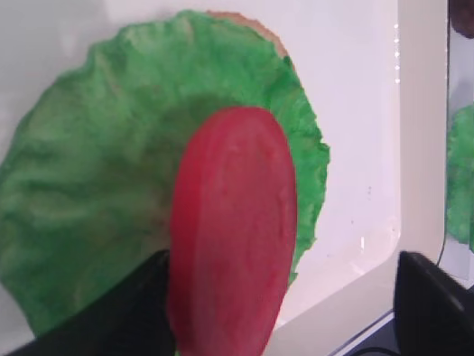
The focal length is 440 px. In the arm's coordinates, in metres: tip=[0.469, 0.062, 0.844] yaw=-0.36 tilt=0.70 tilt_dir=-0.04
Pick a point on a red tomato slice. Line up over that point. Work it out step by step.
Red tomato slice: pixel (233, 241)
Spot straight below the gripper: (264, 255)
Error right in the picture ≈ -0.014 m
Error up in the picture ≈ 0.009 m
Picture right, in the arm's axes = (cos(yaw), sin(yaw)) = (cos(-0.36), sin(-0.36)) = (0.936, -0.352)
Picture up, in the arm's axes = (-sin(yaw), cos(yaw)) = (0.352, 0.936)
Move = error right × picture right + error up × picture up = -0.014 × (0.936, -0.352) + 0.009 × (0.352, 0.936) = (-0.010, 0.013) m
Target = tip + move = (0.469, 0.062) + (-0.010, 0.013) = (0.459, 0.075) m
Distance to move = √((-0.010)² + 0.013²) = 0.016 m
Lined up to begin with (within 0.02 m)? 0.016 < 0.02, so yes
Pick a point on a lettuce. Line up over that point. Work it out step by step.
Lettuce: pixel (86, 204)
Spot straight below the gripper: (264, 255)
Error right in the picture ≈ -0.039 m
Error up in the picture ≈ 0.015 m
Picture right, in the arm's axes = (cos(yaw), sin(yaw)) = (cos(-0.36), sin(-0.36)) = (0.936, -0.352)
Picture up, in the arm's axes = (-sin(yaw), cos(yaw)) = (0.352, 0.936)
Move = error right × picture right + error up × picture up = -0.039 × (0.936, -0.352) + 0.015 × (0.352, 0.936) = (-0.031, 0.028) m
Target = tip + move = (0.469, 0.062) + (-0.031, 0.028) = (0.438, 0.090) m
Distance to move = √((-0.031)² + 0.028²) = 0.042 m
Lined up to begin with (within 0.02 m)? 0.042 ≥ 0.02, so no
